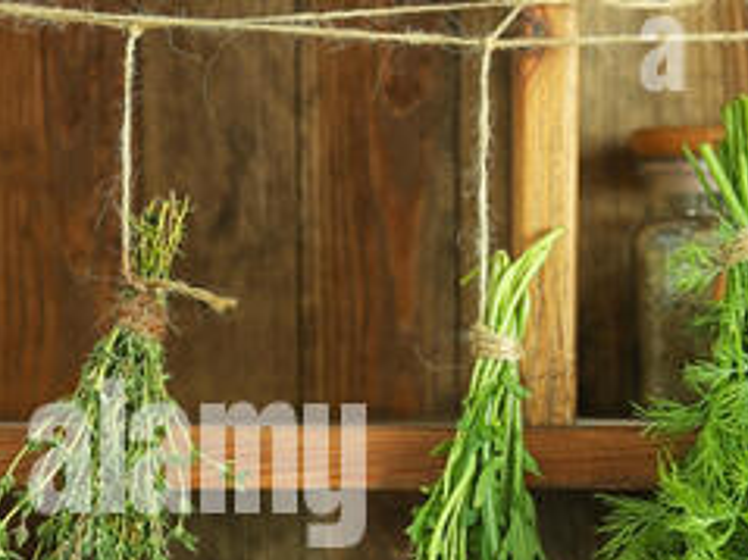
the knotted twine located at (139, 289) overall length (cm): 12.0
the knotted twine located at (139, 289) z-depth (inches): 46.6
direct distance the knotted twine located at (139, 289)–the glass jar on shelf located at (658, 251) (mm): 232
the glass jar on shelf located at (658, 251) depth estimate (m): 1.274
